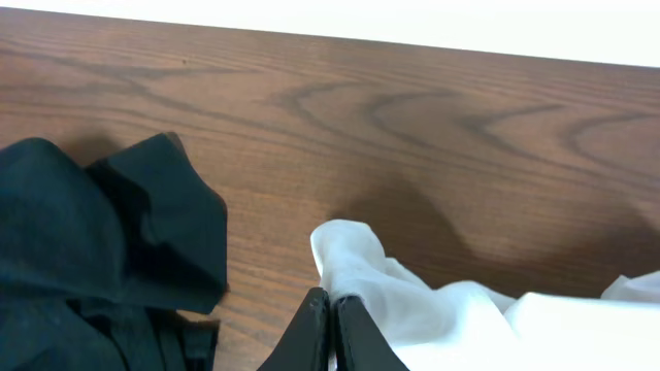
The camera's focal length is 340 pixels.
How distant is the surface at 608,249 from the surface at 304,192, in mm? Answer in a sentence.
The estimated distance from the surface at 608,249 to the surface at 304,192 is 277 mm.
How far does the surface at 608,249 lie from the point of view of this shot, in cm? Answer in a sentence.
In camera coordinates, the surface at 608,249 has a depth of 29.0 cm.
